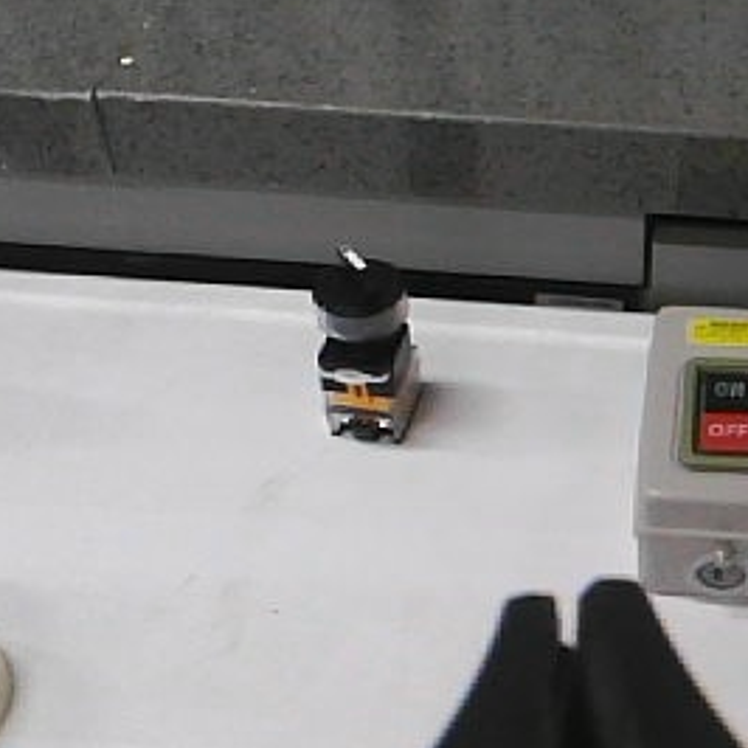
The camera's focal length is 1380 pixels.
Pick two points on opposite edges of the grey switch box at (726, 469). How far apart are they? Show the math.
Physical span ≈ 10.6 cm
Edge pixels: (726, 310), (726, 600)
Span in pixels = 600 − 310 = 290 px
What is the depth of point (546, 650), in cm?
9.9
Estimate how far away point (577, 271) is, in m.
0.594
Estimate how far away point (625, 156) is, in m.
0.538
